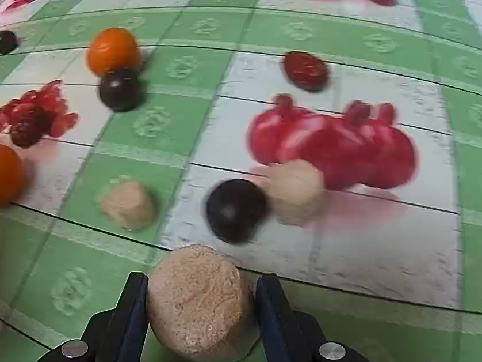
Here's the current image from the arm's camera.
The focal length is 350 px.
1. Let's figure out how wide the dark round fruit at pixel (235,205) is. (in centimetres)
around 2.3cm
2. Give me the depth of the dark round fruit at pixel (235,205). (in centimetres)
around 13.5cm
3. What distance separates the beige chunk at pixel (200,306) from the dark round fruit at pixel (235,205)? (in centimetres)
around 4.5cm
